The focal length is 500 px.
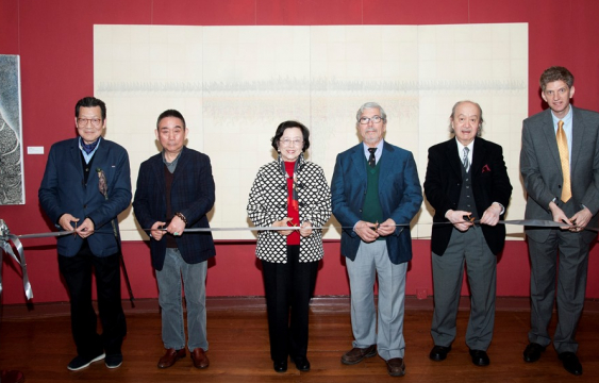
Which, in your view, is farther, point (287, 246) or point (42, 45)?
point (42, 45)

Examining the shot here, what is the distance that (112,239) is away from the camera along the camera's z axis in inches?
140

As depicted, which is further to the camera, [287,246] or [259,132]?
[259,132]

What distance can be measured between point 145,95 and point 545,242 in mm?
3752

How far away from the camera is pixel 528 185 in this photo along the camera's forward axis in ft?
11.7

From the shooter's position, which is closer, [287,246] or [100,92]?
[287,246]

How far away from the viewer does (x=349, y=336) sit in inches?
162

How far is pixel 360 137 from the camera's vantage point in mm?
4867

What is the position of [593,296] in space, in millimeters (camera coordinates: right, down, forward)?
(2939, 1048, 4898)

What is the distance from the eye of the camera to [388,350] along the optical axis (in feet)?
11.2

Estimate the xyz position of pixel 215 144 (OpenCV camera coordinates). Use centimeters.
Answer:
(-83, -47, 492)

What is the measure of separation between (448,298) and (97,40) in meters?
3.97

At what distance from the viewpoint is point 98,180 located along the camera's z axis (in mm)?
3546

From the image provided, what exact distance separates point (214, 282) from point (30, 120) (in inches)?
94.2

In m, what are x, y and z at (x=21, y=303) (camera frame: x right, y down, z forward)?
(-2.75, 1.11, 5.01)

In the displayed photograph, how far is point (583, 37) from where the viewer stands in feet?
15.6

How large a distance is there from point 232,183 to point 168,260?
1535 millimetres

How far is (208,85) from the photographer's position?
488 cm

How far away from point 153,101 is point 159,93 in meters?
0.10

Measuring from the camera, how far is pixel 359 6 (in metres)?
4.89

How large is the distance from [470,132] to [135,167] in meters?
3.18
